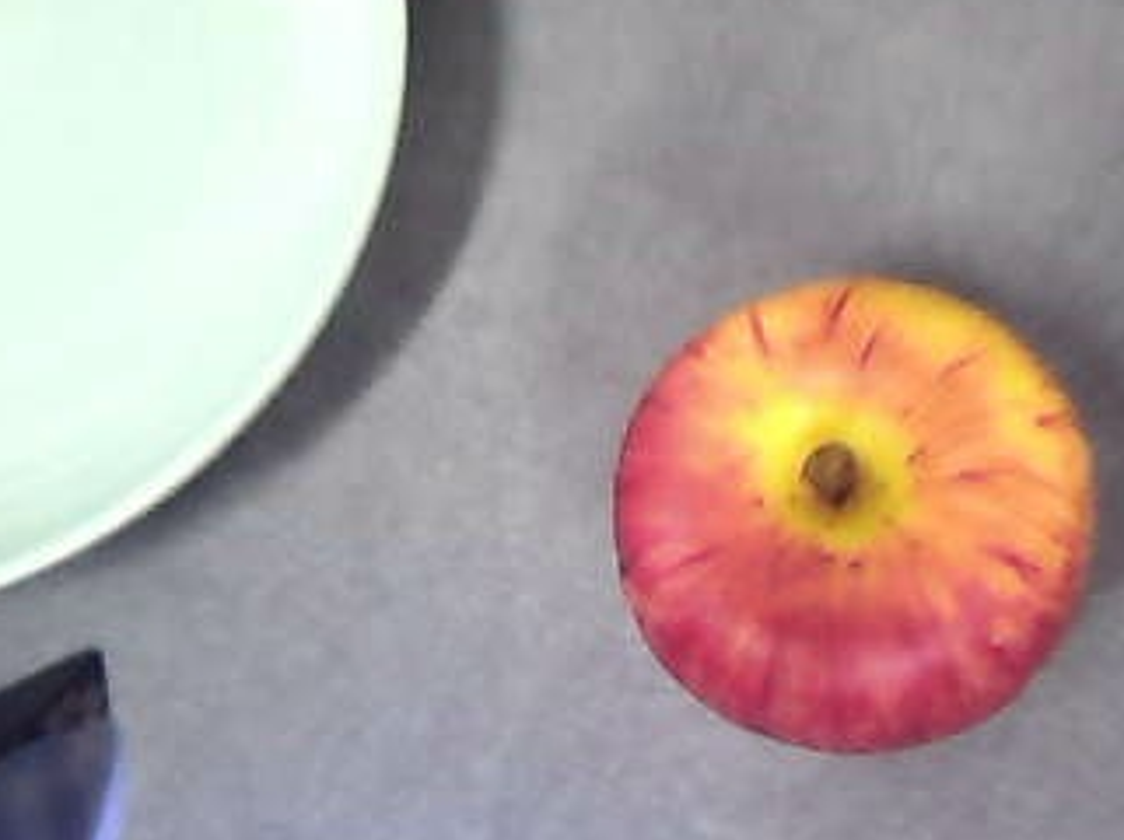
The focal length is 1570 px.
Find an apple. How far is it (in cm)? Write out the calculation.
Position in the image: (856, 467)
Edge pixels: (618, 514), (1094, 514)
Size in the image = 1094 - 618 = 476 px
Actual size ~ 6.8 cm
Distance from the camera = focal length * actual size / size in the image = 1570 * 6.8 / 476 = 22.4 cm
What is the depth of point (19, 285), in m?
0.299
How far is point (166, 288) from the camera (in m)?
0.297
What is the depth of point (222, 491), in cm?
29.4
